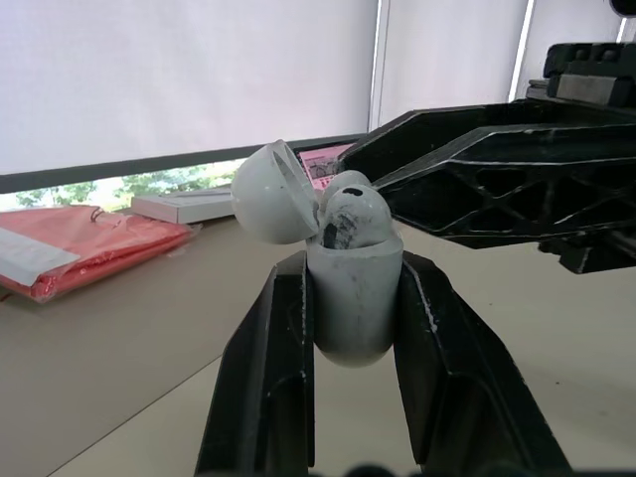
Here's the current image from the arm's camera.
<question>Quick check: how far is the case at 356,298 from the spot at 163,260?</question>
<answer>About 15.1 inches</answer>
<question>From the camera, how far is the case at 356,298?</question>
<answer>About 3.0 inches</answer>
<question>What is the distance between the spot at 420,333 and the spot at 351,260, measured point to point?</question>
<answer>About 0.7 inches</answer>
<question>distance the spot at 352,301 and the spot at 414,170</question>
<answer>About 1.4 inches</answer>
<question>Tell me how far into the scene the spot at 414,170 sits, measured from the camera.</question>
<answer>About 3.5 inches</answer>
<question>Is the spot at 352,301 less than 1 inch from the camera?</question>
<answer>No</answer>
